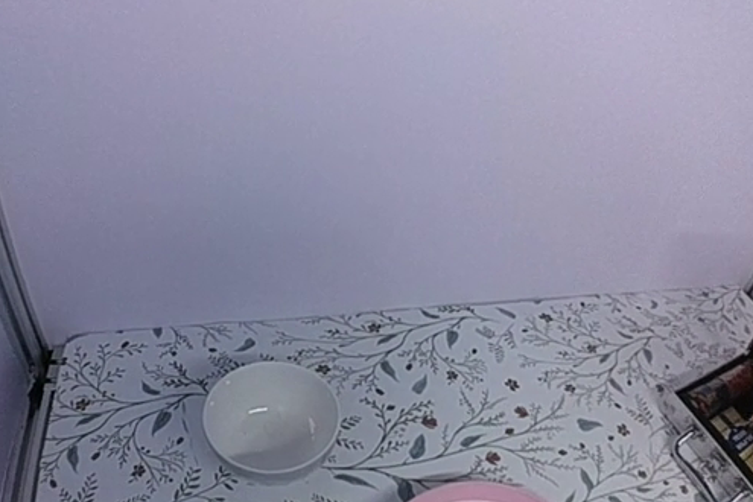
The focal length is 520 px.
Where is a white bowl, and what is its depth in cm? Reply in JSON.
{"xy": [270, 413], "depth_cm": 46.5}
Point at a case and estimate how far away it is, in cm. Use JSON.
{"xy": [737, 413], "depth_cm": 50.8}
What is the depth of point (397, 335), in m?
0.605
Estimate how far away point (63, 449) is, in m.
0.433
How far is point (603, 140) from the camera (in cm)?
53.6
